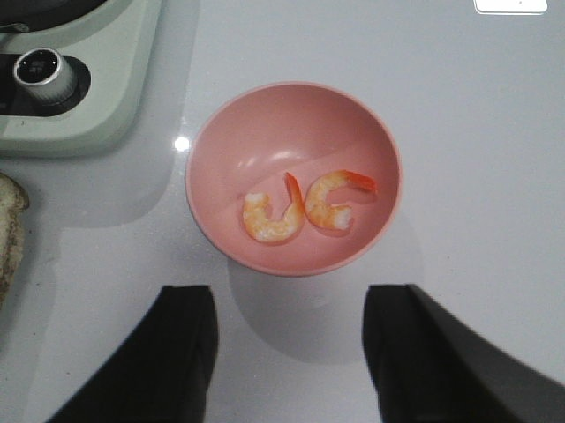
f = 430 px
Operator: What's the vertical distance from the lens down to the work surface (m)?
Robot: Roughly 0.303 m
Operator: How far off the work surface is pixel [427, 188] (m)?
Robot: Roughly 0.000 m
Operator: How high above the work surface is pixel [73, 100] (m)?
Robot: Roughly 0.061 m
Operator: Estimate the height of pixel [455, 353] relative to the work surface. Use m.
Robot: Roughly 0.218 m
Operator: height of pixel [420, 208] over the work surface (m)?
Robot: Roughly 0.000 m
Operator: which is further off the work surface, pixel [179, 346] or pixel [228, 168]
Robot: Pixel [179, 346]
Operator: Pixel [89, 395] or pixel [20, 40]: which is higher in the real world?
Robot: Pixel [89, 395]
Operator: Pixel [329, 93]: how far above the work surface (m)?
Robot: Roughly 0.057 m
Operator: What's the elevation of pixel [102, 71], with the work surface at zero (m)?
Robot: Roughly 0.060 m
